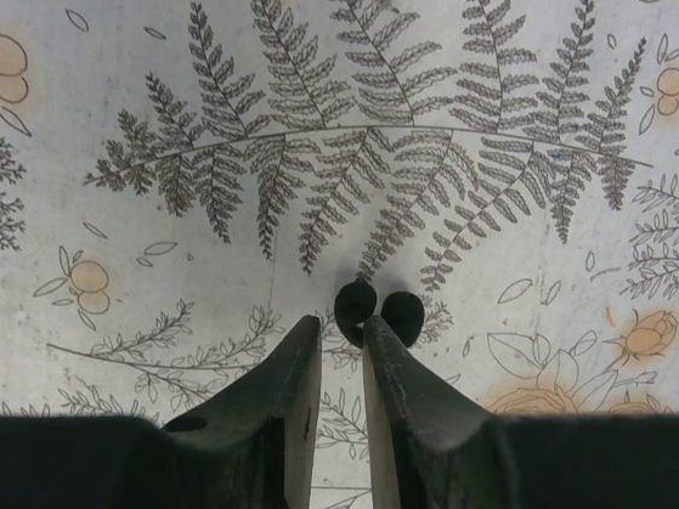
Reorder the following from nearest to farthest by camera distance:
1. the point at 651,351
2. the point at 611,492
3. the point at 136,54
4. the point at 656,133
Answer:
the point at 611,492, the point at 136,54, the point at 656,133, the point at 651,351

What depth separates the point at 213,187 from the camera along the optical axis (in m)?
0.146

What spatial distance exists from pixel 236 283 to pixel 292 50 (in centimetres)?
6.7

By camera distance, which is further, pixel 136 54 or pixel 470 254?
pixel 470 254

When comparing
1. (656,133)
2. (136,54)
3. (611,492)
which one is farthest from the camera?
(656,133)

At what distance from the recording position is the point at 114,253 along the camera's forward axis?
148mm

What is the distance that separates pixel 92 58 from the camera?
13.2cm

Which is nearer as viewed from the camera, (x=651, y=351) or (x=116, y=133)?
(x=116, y=133)

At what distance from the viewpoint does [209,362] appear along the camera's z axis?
0.162 meters

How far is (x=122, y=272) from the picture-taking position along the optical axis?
150 millimetres

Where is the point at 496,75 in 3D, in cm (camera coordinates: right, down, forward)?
(4.4, -5.0, 14.6)

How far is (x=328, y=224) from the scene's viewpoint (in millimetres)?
153

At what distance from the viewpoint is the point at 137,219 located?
14.6 centimetres

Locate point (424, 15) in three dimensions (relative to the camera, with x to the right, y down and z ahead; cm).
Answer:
(2.2, -6.3, 13.9)

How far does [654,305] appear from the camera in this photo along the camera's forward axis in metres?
0.176

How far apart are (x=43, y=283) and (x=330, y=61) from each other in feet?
0.332

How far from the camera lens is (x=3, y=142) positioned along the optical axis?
0.444 feet

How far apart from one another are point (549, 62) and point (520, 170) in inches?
1.21

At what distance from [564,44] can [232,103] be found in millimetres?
93

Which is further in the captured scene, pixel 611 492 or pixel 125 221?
pixel 125 221

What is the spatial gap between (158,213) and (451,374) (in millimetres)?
106

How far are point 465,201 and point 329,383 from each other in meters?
0.072

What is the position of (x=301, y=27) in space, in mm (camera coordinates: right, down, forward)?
(-10, -59, 136)
